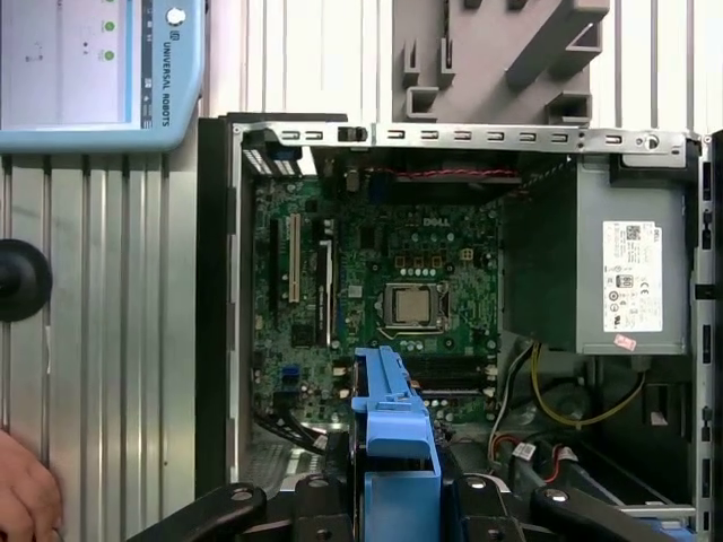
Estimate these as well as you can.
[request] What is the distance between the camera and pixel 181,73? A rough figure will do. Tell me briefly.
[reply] Depth: 42 cm.
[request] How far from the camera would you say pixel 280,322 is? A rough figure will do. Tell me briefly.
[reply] About 44 cm from the camera.
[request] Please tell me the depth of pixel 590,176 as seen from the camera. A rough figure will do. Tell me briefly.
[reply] Roughly 31 cm.
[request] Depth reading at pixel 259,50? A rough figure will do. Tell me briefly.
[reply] Approximately 46 cm.
